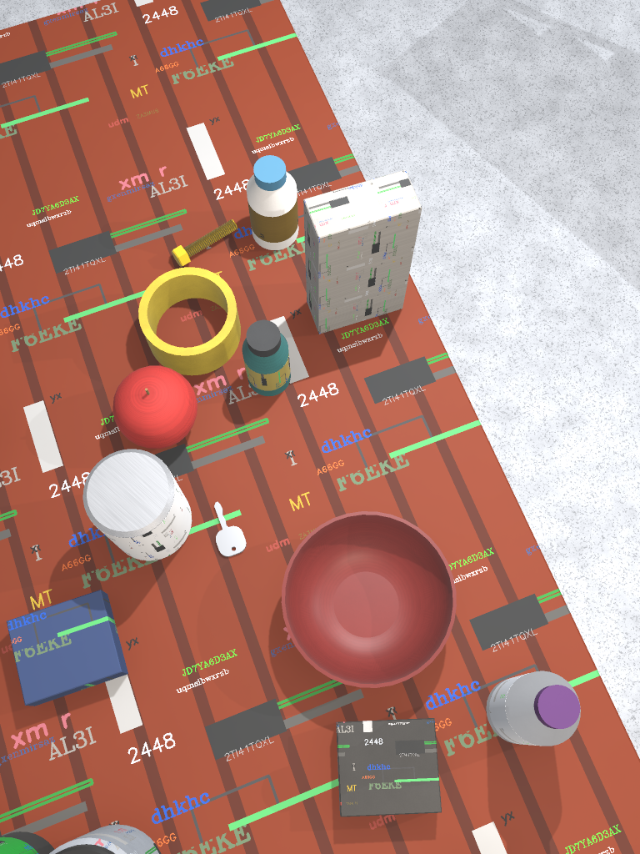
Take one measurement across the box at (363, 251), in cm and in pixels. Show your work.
Real size ≈ 10.6 cm
Endpoints: (306, 268), (416, 236)
Size in pixels = sqrt((416 - 306)^2 + (268 - 236)^2) = 115 px
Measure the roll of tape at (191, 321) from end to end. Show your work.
Real size ≈ 10.3 cm
Endpoints: (171, 270), (211, 371)
Size in pixels = sqrt((211 - 171)^2 + (371 - 270)^2) = 109 px
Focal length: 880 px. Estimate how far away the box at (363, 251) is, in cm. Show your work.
Depth = focal length * real size / size in pixels = 880 * 10.6 / 115 = 81.1 cm
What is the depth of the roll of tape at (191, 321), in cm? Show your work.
Depth = focal length * real size / size in pixels = 880 * 10.3 / 109 = 83.2 cm
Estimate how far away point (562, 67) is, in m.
1.768
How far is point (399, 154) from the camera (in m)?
1.701
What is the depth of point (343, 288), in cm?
80.1
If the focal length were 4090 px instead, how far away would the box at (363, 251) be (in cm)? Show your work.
Depth = focal length * real size / size in pixels = 4090 * 10.6 / 115 = 377.0 cm
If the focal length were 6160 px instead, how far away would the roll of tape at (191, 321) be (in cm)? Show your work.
Depth = focal length * real size / size in pixels = 6160 * 10.3 / 109 = 582.1 cm
